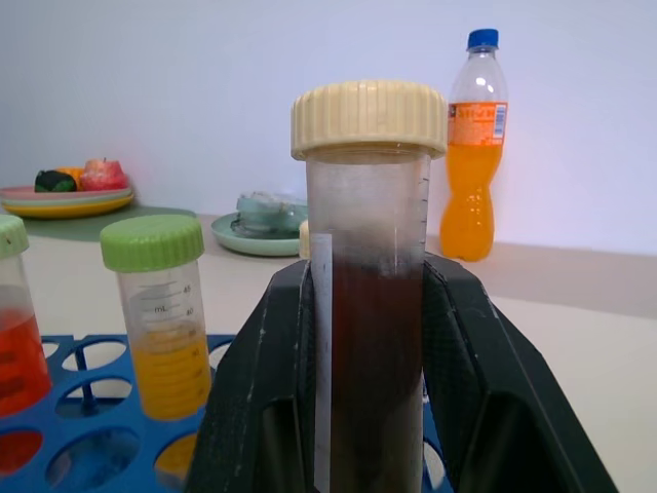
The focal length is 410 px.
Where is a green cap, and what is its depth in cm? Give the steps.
Position in the image: (147, 243)
Edge pixels: (101, 250), (201, 236)
Apparent size = sqrt((201 - 101)^2 + (250 - 236)^2) = 101 px
True size ≈ 3.3 cm
Distance = focal length * true size / apparent size = 410 * 3.3 / 101 = 13.4 cm
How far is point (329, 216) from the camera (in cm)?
8.2
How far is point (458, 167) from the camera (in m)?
0.446
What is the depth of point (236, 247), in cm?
48.7
